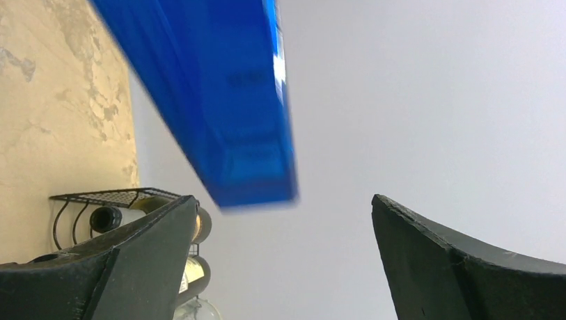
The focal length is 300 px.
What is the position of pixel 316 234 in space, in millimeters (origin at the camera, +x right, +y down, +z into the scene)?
(77, 171, 693)

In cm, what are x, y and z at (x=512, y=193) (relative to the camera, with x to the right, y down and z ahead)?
(49.6, 7.2, 64.0)

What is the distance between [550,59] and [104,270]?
0.838 metres

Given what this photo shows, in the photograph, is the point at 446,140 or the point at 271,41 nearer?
the point at 271,41

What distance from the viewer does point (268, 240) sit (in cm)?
70.2

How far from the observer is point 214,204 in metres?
0.701

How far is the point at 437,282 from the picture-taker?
0.087 m

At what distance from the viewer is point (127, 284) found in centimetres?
8.1

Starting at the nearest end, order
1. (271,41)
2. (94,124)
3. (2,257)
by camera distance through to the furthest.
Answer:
(271,41) < (2,257) < (94,124)

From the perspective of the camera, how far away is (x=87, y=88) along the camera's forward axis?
1.678 ft

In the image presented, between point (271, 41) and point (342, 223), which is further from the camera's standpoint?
point (342, 223)

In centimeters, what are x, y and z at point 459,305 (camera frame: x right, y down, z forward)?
(4.6, 3.8, 7.7)

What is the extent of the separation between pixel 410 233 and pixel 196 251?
0.540 meters

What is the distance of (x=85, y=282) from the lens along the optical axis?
6.3cm

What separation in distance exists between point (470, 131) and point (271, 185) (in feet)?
1.990

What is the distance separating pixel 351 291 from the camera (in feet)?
2.310

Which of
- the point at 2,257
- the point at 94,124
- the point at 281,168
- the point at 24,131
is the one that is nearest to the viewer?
the point at 281,168

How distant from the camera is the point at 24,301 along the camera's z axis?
0.050 meters

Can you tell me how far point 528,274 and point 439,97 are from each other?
65.6cm

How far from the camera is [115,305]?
0.247 ft

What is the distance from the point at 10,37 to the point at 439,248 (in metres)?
0.516

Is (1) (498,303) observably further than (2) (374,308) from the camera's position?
No
